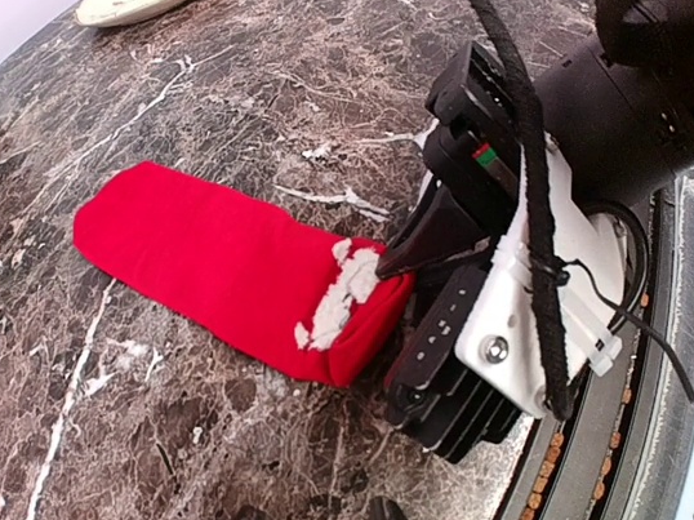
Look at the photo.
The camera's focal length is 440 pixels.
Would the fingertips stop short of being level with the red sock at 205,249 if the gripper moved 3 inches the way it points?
Yes

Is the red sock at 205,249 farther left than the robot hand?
Yes

